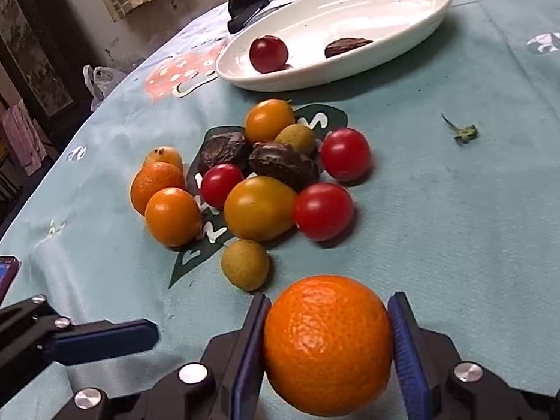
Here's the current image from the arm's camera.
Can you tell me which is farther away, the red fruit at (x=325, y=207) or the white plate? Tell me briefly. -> The more distant is the white plate.
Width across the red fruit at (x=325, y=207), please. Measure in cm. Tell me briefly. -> Best guess: 3.0cm.
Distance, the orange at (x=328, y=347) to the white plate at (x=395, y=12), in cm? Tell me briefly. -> 37.6cm
